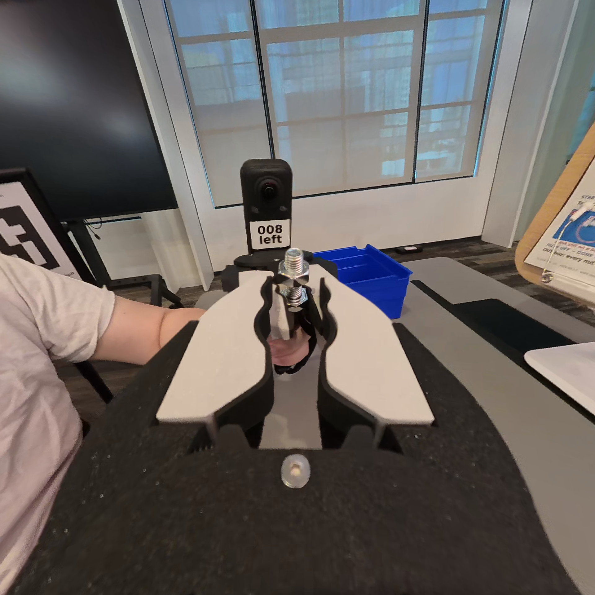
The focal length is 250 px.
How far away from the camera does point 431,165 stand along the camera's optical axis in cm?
281.3

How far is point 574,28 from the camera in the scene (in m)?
2.13

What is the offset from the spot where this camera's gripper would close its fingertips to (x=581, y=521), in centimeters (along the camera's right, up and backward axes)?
(24.1, -19.9, -6.9)

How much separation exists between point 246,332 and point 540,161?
3.79 meters

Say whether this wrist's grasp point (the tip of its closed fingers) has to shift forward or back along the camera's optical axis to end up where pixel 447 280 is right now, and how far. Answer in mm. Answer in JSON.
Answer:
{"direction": "forward", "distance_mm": 493}

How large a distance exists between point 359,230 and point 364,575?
3129 mm

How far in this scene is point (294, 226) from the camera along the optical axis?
9.387 ft

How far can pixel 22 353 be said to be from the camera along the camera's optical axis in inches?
11.21

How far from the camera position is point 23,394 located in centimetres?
27.6

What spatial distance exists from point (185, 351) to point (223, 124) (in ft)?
9.85

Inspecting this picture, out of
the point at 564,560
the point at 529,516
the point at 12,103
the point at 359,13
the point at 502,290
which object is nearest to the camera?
the point at 529,516

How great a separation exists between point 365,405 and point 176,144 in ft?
9.76

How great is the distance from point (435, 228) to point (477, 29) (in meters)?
1.81

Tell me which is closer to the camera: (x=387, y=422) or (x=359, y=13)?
(x=387, y=422)

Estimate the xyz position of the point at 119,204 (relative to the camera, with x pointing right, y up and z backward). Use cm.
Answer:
(-101.9, 53.2, -143.2)

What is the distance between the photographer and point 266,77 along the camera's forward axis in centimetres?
233.0

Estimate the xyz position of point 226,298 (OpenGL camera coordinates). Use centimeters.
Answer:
(-3.0, 0.0, -10.5)

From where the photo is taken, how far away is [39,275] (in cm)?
32.4

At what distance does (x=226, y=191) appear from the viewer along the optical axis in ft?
8.82

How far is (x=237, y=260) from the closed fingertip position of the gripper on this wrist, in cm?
10.0

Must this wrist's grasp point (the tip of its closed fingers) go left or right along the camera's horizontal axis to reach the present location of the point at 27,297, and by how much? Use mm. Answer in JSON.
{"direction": "left", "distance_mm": 328}

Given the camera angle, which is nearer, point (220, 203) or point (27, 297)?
point (27, 297)

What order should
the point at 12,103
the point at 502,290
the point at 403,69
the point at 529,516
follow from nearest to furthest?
the point at 529,516 → the point at 502,290 → the point at 12,103 → the point at 403,69

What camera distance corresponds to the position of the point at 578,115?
2298 millimetres

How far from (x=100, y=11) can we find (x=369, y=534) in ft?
6.20

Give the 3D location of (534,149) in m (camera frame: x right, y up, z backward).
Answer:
(2.264, 1.414, -2.385)
